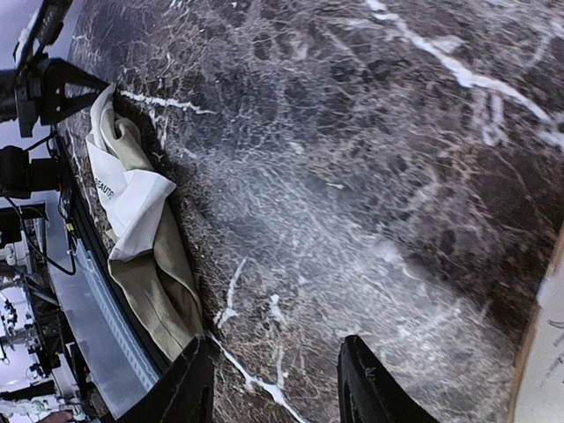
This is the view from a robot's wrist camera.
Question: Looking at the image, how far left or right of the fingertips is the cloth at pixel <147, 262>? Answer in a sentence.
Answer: Laterally, the cloth at pixel <147, 262> lies away from the gripper tips by 4.1 inches left.

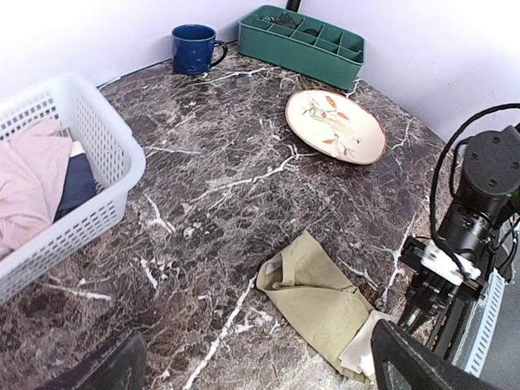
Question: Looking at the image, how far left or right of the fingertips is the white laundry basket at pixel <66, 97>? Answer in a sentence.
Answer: Laterally, the white laundry basket at pixel <66, 97> lies away from the gripper tips by 11.1 inches left.

